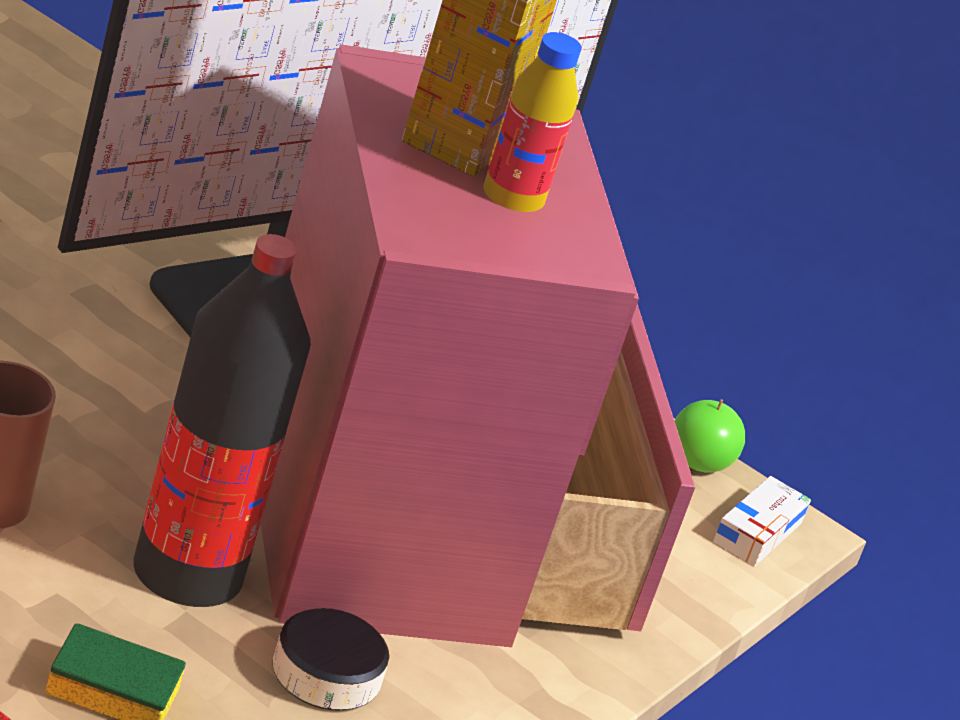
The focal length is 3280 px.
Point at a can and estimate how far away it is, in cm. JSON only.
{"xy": [330, 659], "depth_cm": 246.9}
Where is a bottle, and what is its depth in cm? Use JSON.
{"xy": [225, 434], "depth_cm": 244.0}
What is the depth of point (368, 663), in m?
2.48
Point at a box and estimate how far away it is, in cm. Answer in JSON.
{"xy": [761, 521], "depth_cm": 277.4}
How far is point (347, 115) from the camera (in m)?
2.52
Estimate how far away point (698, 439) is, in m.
2.82
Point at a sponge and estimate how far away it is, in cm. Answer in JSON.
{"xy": [114, 676], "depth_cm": 240.2}
